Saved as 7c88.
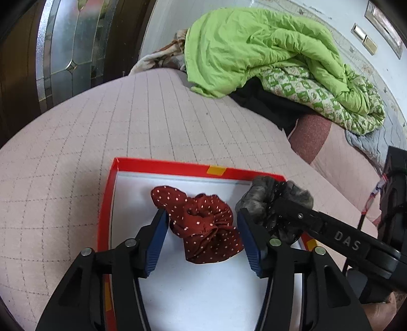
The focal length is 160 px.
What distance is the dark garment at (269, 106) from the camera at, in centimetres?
46.5
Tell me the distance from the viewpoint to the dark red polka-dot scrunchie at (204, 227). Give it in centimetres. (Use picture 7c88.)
12.2
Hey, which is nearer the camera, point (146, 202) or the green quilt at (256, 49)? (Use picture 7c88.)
point (146, 202)
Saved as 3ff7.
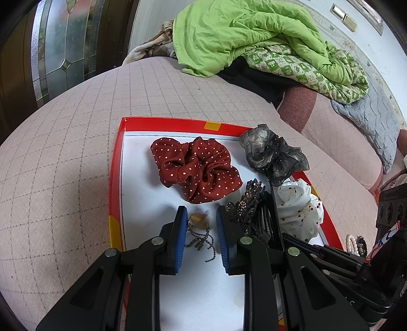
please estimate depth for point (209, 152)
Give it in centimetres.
16.4
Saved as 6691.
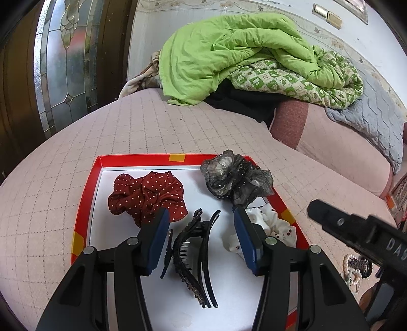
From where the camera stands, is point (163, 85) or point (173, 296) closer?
point (173, 296)
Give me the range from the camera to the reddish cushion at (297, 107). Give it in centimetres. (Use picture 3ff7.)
44.6
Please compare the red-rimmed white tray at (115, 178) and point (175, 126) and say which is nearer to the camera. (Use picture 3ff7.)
red-rimmed white tray at (115, 178)
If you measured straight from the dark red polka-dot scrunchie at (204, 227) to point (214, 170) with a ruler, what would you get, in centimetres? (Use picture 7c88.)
9.2
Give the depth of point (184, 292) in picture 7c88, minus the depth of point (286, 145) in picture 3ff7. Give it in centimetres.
-9.7
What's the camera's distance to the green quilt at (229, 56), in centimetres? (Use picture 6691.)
39.9
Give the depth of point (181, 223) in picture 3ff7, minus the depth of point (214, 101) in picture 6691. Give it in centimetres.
-38.9
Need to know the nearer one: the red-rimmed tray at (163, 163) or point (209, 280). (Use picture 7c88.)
point (209, 280)
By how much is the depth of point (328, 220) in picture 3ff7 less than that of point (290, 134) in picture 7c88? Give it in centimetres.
33.1
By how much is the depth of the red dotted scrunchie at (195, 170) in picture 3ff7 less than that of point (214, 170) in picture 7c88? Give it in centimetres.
7.4
